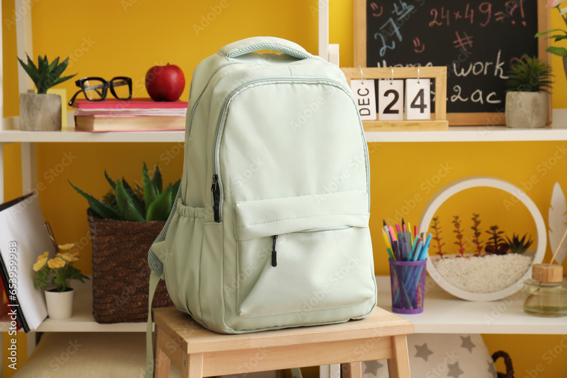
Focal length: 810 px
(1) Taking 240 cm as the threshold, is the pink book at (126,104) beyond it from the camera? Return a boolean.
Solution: False
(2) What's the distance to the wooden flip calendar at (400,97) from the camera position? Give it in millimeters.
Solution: Roughly 1555 mm.
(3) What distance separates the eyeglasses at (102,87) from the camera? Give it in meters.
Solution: 1.527 m.
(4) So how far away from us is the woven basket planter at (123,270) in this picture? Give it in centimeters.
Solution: The camera is 149.2 cm from the woven basket planter at (123,270).
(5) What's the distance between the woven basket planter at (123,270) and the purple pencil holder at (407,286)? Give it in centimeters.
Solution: Best guess: 53.3 cm.
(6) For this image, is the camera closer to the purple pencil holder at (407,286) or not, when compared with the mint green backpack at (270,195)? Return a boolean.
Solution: False
